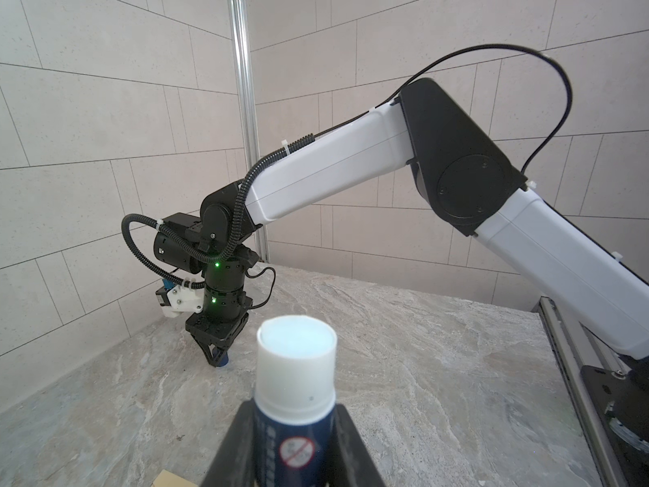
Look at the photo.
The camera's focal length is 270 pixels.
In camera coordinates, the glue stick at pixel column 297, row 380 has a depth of 7.0 centimeters.
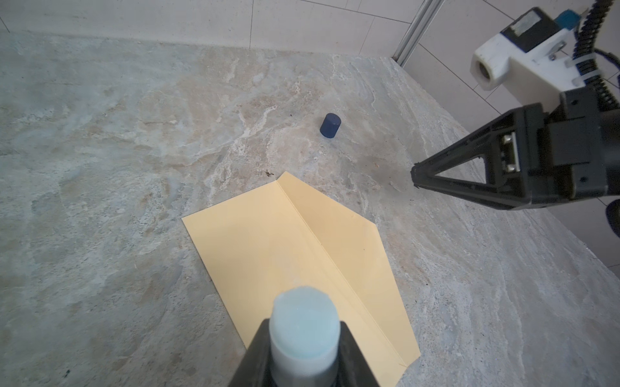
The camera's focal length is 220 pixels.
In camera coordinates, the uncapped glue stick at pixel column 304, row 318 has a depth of 6.9 centimeters.
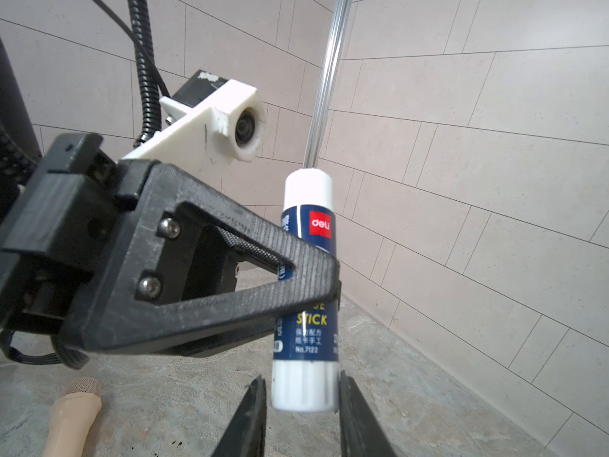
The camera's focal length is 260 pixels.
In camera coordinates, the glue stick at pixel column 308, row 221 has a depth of 10.7 centimeters.
